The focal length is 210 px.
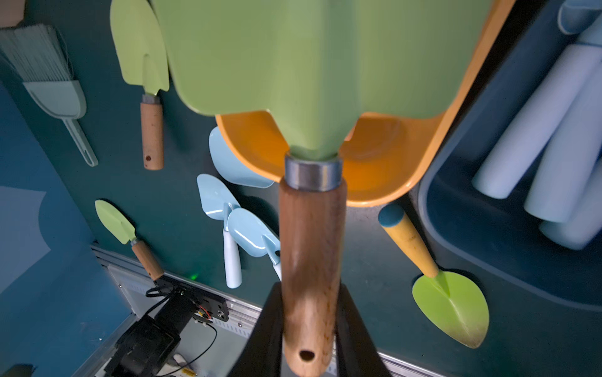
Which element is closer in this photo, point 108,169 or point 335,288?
point 335,288

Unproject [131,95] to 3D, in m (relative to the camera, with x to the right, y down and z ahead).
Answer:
(-0.221, -0.099, 0.275)

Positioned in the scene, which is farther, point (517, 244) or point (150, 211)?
point (150, 211)

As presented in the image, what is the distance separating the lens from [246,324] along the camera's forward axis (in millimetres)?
456

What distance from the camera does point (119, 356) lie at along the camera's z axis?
1.141 feet

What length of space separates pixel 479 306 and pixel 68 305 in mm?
836

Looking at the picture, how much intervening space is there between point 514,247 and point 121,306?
92.2 centimetres

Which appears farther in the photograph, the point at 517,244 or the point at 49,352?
the point at 49,352

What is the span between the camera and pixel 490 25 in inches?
3.92

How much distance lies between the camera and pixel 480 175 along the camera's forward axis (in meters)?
0.172

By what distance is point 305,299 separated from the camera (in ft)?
0.223

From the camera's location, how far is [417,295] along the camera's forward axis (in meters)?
0.267

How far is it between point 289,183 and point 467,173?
7.76 inches

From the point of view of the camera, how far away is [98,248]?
1.747 feet

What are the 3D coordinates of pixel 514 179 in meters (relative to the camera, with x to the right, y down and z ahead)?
(0.158, 0.001, 0.156)

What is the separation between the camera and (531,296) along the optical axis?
0.738 feet

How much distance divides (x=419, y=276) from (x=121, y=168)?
1.551ft
